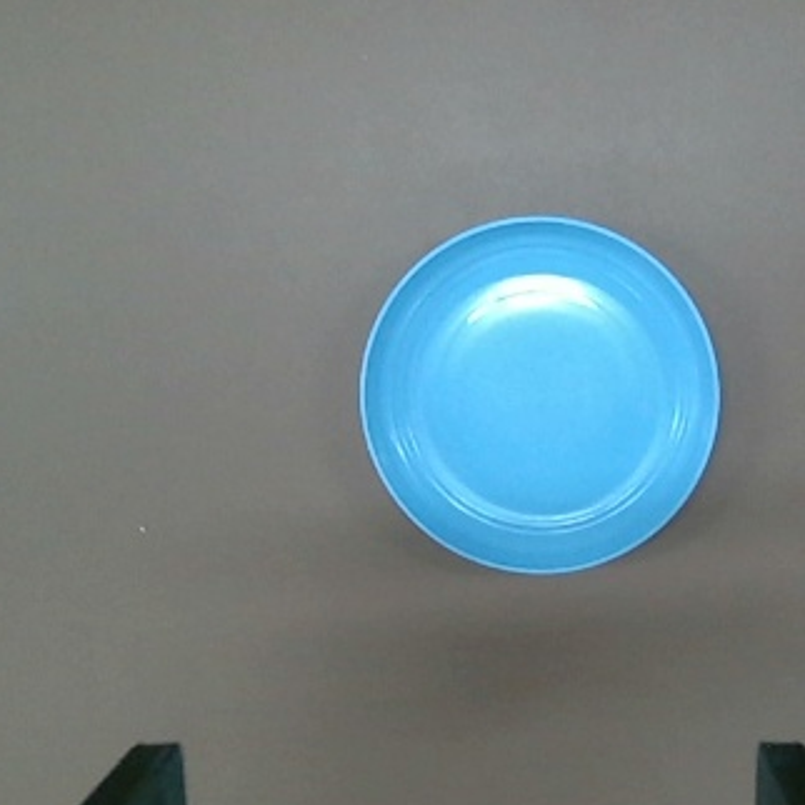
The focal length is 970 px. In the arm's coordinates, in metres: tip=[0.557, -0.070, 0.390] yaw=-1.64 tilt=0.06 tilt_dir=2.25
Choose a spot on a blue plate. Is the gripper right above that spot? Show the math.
Blue plate: at (541, 398)
Where the gripper would land: (546, 419)
Gap right in the picture ≈ -0.003 m
Gap up in the picture ≈ 0.012 m
Picture right, in the arm's axes = (cos(yaw), sin(yaw)) = (cos(-1.64), sin(-1.64)) = (-0.069, -0.998)
Picture up, in the arm's axes = (-sin(yaw), cos(yaw)) = (0.998, -0.069)
Move = gap right × picture right + gap up × picture up = -0.003 × (-0.069, -0.998) + 0.012 × (0.998, -0.069) = (0.012, 0.002) m
Target = tip + move = (0.557, -0.070) + (0.012, 0.002) = (0.569, -0.068) m
Length of the move = √(0.012² + 0.002²) = 0.012 m
Lined up (within 0.02 m)? 0.012 < 0.02, so yes
